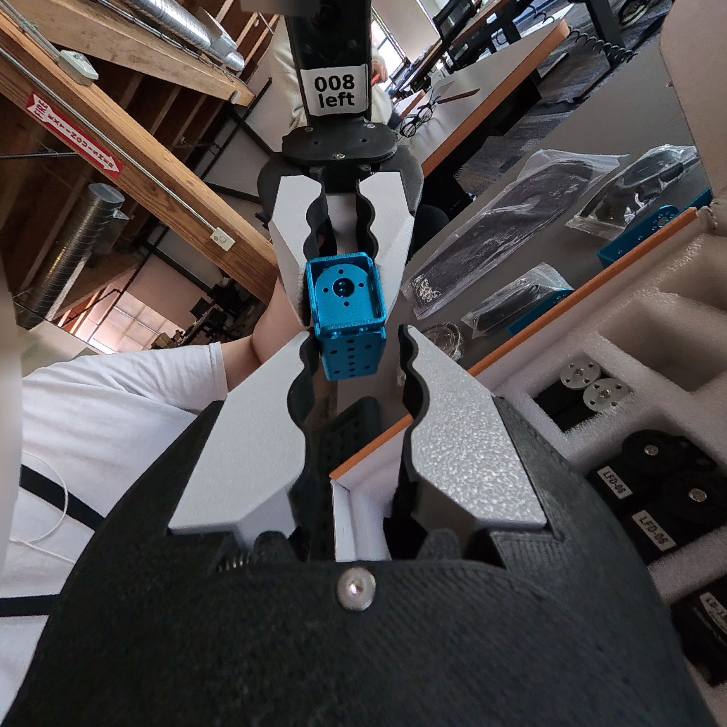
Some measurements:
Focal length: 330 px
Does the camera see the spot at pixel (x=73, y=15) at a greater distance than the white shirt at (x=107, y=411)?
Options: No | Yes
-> Yes
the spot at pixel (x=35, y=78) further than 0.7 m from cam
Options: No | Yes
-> Yes
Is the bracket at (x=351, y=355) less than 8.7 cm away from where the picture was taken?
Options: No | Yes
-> No
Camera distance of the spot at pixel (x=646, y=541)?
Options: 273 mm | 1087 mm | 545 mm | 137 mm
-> 137 mm
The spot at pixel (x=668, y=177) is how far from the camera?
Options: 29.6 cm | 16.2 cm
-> 29.6 cm
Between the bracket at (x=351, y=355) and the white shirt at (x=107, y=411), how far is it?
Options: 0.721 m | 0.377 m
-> 0.377 m
